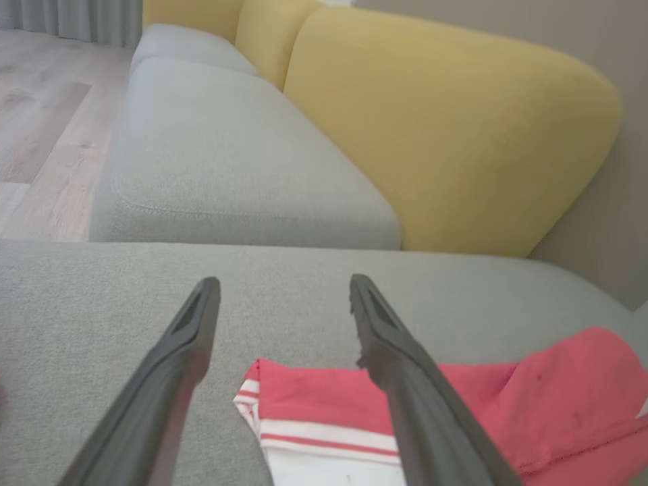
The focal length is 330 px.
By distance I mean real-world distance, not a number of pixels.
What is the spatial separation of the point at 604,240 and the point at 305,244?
0.613 meters

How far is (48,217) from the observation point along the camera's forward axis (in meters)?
0.816

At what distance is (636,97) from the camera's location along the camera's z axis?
0.681 meters

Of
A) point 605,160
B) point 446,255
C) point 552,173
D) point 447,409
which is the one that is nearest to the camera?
point 447,409

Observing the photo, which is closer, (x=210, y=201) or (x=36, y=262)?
(x=36, y=262)

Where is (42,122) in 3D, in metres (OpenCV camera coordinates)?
(-1.171, -0.510, 1.234)

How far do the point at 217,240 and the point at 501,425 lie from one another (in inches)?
16.10

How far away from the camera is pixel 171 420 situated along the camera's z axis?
0.060 meters

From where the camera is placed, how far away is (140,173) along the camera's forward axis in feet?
1.626

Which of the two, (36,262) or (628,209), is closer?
(36,262)

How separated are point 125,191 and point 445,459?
530 mm

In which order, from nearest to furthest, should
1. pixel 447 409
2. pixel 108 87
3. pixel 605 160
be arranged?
pixel 447 409 < pixel 605 160 < pixel 108 87

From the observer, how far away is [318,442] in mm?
203

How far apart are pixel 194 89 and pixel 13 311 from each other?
0.840m

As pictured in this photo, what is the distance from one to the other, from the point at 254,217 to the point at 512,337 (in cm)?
38.0

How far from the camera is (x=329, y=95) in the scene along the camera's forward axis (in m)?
1.077

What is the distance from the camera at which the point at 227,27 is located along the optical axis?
7.426 feet

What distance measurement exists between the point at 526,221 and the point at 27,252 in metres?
0.808

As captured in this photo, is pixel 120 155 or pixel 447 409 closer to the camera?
pixel 447 409

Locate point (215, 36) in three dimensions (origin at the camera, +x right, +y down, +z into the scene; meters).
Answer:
(-0.703, -1.346, 2.106)

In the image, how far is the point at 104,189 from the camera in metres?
0.484

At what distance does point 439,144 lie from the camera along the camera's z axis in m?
0.679

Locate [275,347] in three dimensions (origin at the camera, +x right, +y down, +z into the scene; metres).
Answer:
(-0.041, 0.087, 0.268)
